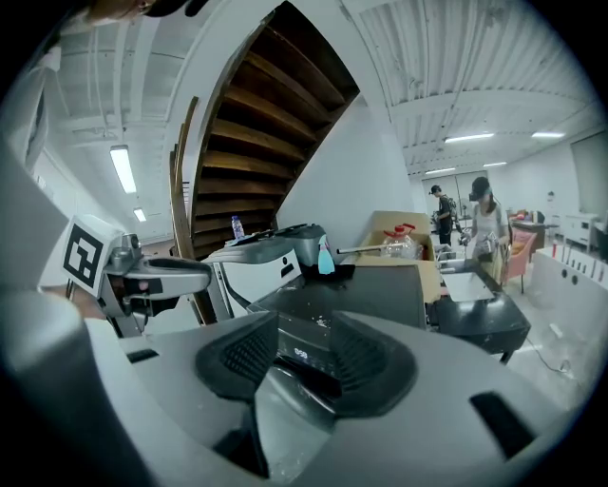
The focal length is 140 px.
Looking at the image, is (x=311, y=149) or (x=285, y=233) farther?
(x=311, y=149)

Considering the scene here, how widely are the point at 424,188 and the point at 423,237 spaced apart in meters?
5.787

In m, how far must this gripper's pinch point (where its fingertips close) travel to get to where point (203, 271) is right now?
0.137

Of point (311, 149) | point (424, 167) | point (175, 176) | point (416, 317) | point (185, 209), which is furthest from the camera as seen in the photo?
point (424, 167)

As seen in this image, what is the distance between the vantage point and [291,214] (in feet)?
6.775

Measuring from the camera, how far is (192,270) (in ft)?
0.504

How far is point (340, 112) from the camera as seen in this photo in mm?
1306

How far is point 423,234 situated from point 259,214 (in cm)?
210.5

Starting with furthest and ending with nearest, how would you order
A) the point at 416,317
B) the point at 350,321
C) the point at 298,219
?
the point at 298,219 → the point at 416,317 → the point at 350,321

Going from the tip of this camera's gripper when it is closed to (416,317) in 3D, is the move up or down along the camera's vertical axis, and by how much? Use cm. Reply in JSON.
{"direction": "down", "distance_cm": 14.9}

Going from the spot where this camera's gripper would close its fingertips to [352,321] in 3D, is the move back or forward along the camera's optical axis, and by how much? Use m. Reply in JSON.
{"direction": "back", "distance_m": 0.026}

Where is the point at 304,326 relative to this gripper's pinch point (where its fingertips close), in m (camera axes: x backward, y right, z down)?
(-0.265, 0.010, 0.196)

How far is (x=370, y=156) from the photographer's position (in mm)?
1364

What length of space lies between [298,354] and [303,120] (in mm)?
1877

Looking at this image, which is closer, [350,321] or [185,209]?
[350,321]

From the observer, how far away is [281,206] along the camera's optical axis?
212.1cm

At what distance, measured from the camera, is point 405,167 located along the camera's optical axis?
179.4 centimetres

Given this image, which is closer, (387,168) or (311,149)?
(387,168)

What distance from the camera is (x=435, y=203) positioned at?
461.1 cm

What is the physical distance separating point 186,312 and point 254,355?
2610mm

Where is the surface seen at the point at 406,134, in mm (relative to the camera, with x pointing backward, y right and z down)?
(-2243, 2177, -2225)

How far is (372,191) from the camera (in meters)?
1.456

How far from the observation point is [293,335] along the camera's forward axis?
344 millimetres

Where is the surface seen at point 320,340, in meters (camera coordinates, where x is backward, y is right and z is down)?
(-0.306, 0.042, 0.248)

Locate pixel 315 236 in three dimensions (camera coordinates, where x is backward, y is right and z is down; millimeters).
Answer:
(-1463, 127, -32)

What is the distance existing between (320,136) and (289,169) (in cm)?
57.6

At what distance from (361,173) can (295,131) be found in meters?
0.837
